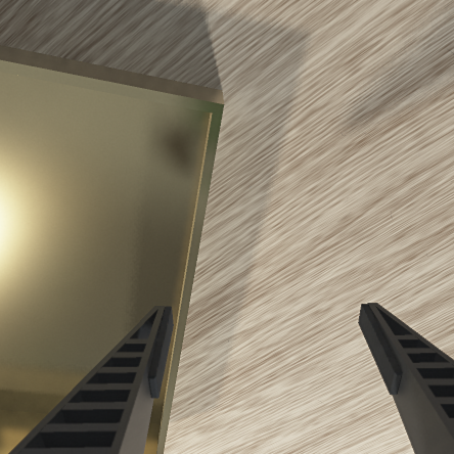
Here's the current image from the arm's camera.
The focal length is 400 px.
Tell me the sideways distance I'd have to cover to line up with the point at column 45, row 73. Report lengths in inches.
Left 2.9 inches
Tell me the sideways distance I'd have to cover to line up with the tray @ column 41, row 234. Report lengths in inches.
Left 4.3 inches
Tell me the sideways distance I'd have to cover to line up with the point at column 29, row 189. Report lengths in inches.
Left 4.3 inches
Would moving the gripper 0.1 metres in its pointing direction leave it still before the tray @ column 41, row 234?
Nope
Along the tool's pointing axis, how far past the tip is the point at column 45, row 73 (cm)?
About 4.2 centimetres
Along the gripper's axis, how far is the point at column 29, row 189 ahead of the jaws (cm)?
About 7.8 centimetres
